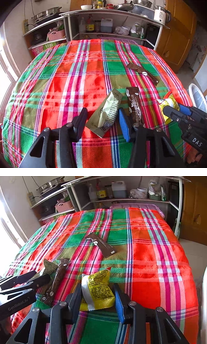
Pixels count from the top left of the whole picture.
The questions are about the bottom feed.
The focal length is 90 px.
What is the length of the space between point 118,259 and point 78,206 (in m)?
0.908

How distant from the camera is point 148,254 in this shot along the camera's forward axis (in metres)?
0.150

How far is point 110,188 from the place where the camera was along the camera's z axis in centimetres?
84.6

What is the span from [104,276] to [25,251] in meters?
0.352

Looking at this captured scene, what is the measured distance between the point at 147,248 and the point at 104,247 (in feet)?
0.268

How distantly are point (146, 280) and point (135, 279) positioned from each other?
0.018m

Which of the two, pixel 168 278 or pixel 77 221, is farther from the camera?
pixel 77 221

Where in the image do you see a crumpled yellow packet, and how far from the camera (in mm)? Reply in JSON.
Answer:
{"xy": [98, 281], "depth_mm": 106}

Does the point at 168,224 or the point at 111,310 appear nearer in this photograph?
the point at 111,310

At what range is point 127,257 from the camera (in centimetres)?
15.5

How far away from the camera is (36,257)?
22.0cm

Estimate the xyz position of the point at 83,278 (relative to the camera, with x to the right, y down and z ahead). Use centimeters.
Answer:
(-2.6, 2.4, 11.5)

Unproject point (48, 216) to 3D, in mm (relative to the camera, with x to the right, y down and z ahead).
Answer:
(-735, -601, 1004)

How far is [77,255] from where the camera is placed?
0.609 ft

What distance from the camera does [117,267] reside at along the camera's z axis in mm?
145

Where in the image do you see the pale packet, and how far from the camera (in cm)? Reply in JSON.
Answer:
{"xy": [48, 265], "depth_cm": 16.1}

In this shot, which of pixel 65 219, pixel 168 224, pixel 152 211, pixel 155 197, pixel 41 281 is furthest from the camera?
pixel 168 224

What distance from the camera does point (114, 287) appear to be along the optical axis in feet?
0.355

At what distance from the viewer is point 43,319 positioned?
56 millimetres

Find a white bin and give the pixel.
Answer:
[206,282]
